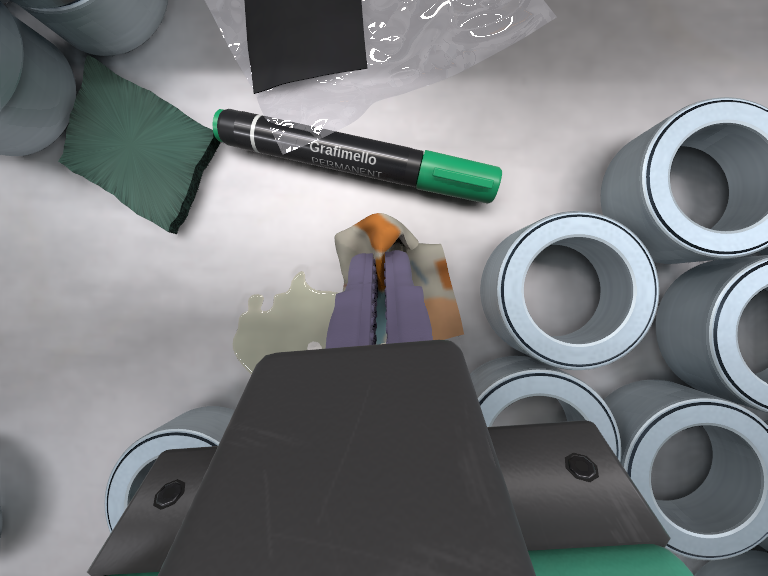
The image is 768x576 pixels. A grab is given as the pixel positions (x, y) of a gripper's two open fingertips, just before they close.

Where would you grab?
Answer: [[347, 198], [365, 123]]

